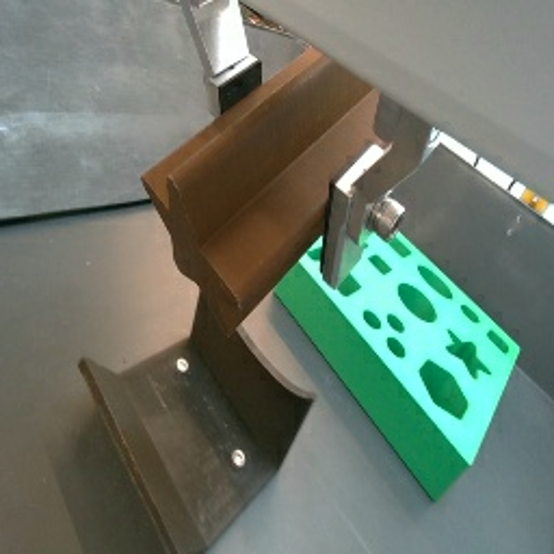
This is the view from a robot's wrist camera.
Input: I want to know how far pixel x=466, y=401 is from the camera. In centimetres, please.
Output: 32.8
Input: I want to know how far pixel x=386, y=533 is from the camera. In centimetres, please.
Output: 27.0
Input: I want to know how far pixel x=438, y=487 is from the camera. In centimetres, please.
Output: 29.9
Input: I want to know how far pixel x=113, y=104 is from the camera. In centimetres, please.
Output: 39.9
